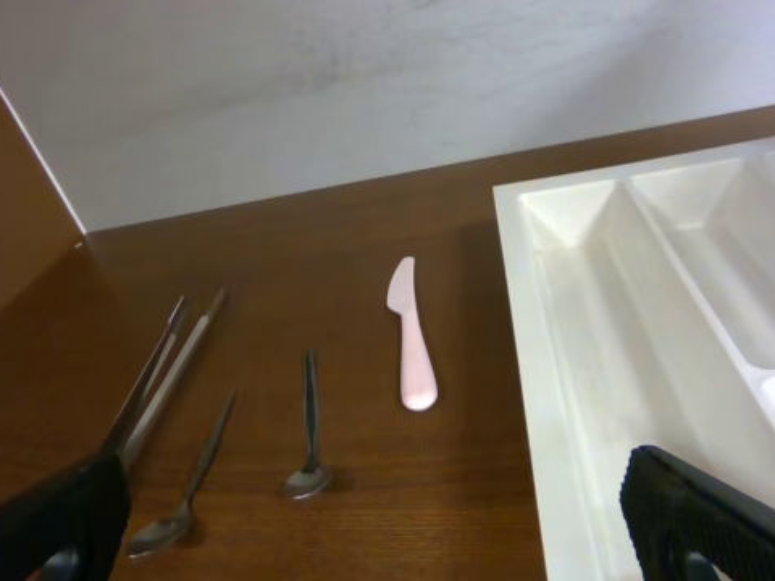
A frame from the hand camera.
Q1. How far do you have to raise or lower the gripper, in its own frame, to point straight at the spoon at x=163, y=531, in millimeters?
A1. It's 168 millimeters down in the gripper's frame.

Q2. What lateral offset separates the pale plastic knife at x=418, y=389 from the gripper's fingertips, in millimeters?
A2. 24 millimeters right, roughly.

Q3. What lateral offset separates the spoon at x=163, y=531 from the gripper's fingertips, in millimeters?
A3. 116 millimeters left, roughly.

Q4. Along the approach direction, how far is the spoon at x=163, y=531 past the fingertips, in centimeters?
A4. Approximately 12.5 centimeters.

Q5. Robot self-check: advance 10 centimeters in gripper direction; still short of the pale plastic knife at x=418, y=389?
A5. yes

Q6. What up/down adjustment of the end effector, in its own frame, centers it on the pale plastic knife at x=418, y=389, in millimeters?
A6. Move the gripper 120 millimeters down.

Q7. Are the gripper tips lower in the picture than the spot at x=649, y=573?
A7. No.

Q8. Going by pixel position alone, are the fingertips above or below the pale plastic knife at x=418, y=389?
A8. In the image, the fingertips are below the pale plastic knife at x=418, y=389.

